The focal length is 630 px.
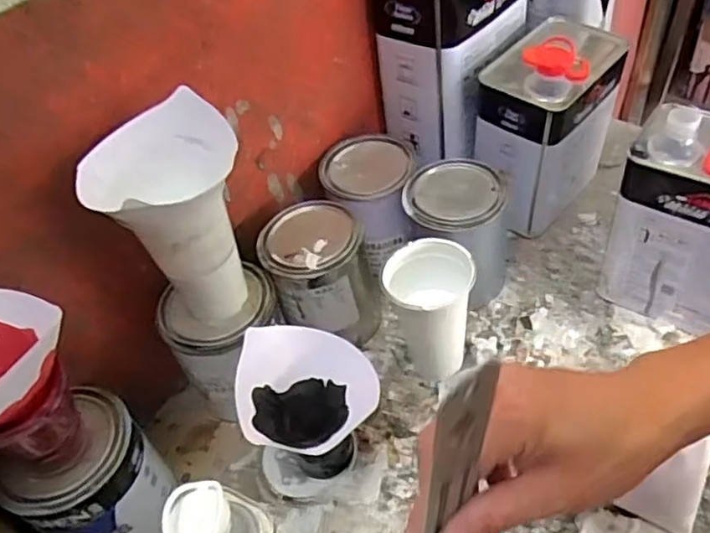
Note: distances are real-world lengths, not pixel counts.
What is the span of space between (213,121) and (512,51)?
0.370m

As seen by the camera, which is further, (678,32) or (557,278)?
(678,32)

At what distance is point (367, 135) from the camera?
72.6 centimetres

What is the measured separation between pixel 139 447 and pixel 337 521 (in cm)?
18.1

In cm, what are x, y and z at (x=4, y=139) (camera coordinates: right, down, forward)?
(-24.3, -8.8, 45.8)

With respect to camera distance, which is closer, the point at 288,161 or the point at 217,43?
the point at 217,43

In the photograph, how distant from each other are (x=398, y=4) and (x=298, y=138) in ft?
0.560

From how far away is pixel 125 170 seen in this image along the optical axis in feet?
1.564

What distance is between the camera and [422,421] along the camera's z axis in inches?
24.24

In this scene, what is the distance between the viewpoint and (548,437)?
0.279 m

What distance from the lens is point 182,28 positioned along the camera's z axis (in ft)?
1.735

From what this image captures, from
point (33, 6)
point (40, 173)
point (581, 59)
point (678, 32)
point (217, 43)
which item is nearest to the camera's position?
point (33, 6)

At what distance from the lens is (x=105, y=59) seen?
490 millimetres

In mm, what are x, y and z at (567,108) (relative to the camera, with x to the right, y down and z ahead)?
(215, -160, 635)

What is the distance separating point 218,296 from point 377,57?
1.097 feet

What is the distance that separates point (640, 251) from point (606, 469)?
15.29 inches

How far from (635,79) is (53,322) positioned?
1034 mm

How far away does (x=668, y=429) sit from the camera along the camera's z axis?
28.3 cm

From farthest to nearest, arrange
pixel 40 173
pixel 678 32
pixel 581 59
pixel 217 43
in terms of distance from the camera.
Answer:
pixel 678 32, pixel 581 59, pixel 217 43, pixel 40 173

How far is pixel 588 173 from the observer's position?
0.822 metres

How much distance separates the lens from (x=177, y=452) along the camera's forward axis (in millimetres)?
627

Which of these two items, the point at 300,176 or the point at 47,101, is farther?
the point at 300,176

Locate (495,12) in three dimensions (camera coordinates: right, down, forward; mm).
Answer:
(150, -271, 675)
